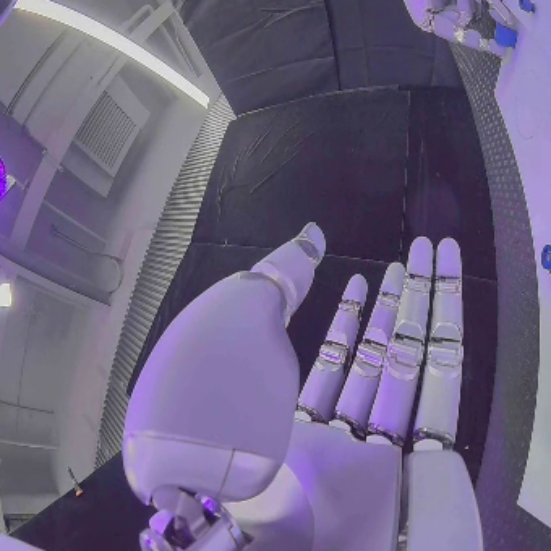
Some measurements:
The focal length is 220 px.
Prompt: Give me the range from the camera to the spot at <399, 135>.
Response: The depth of the spot at <399, 135> is 73.0 centimetres.

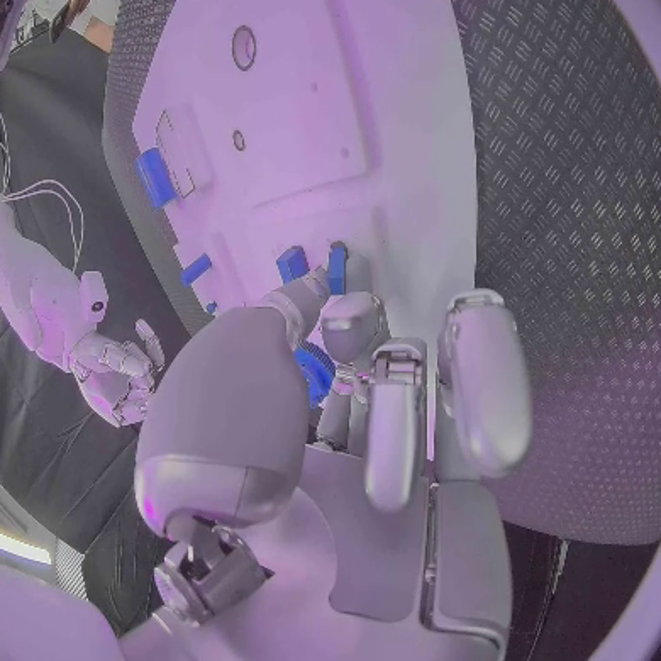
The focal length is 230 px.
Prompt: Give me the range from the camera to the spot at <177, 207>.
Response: The depth of the spot at <177, 207> is 23.8 centimetres.

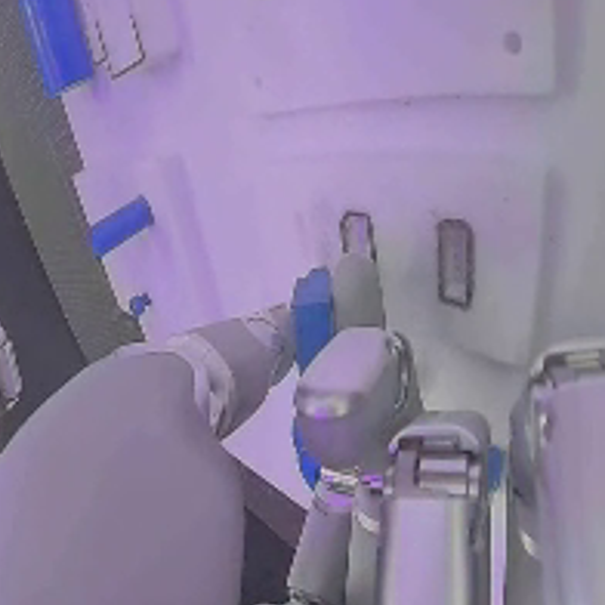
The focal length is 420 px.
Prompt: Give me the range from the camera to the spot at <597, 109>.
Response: The depth of the spot at <597, 109> is 8.5 centimetres.

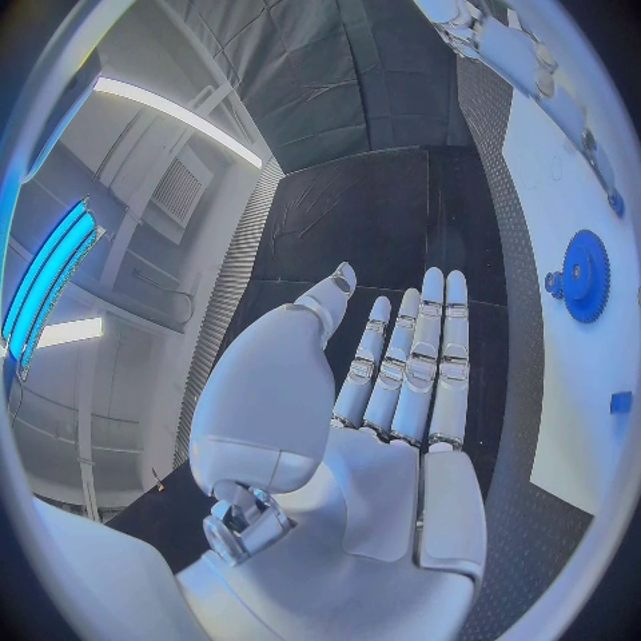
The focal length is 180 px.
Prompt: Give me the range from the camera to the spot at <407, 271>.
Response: The depth of the spot at <407, 271> is 64.9 centimetres.

